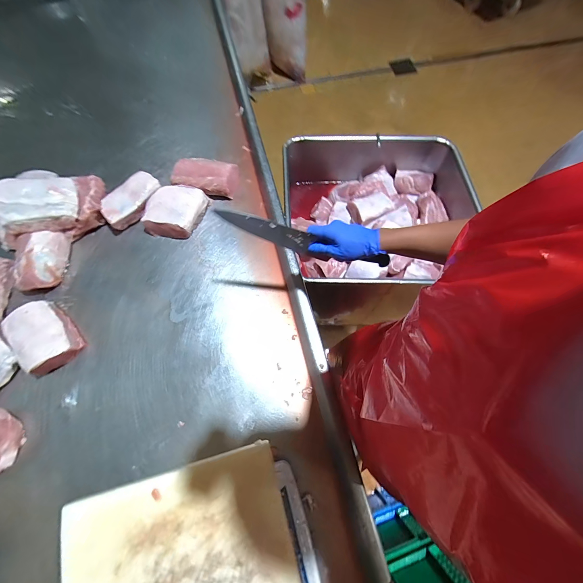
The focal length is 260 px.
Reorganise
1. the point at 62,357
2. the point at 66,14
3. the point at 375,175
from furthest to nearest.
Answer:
the point at 66,14, the point at 375,175, the point at 62,357

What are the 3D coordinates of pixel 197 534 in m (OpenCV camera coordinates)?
(-0.132, 0.342, 0.369)

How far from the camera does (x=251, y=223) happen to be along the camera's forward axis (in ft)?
1.615

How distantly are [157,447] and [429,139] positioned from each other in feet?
4.520

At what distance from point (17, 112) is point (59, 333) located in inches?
36.22

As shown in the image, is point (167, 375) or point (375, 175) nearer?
point (167, 375)

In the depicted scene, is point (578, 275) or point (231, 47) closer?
point (578, 275)

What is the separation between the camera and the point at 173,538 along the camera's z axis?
14.47 inches

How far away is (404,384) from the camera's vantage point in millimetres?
245

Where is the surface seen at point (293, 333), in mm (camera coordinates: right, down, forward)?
(5, 103, 648)

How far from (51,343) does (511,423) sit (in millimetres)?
797

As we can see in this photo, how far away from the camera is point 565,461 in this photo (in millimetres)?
132

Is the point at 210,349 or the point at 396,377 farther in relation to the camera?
the point at 210,349

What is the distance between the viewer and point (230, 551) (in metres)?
0.363

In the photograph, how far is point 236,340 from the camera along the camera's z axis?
0.647 meters

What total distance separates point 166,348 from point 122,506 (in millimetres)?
314

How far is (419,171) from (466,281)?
1.240m

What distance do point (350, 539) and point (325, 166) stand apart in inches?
49.74

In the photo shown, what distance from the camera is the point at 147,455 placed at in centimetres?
55.0

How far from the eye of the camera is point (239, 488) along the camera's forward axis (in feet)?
1.262

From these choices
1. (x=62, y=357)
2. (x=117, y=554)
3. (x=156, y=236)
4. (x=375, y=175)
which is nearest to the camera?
(x=117, y=554)

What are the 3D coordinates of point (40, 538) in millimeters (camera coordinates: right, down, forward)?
(-495, 486, 516)

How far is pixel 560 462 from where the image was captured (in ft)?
0.436
